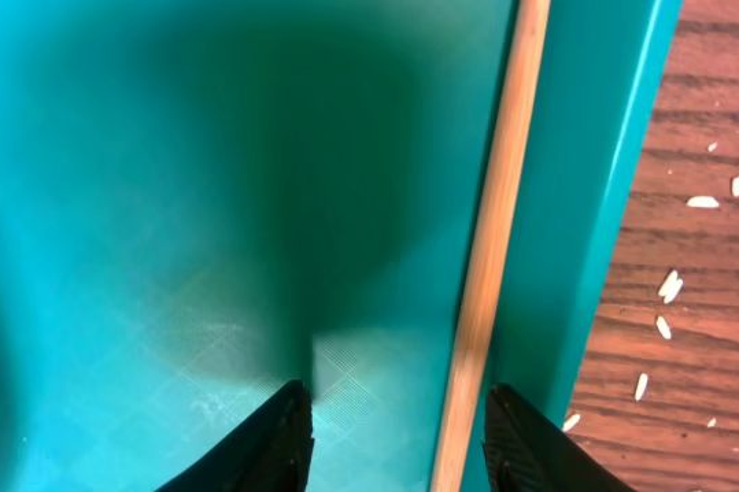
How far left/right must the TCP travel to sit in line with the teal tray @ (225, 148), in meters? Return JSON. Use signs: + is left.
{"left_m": 0.032}
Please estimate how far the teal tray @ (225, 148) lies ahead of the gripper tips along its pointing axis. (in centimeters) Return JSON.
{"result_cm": 1.1}
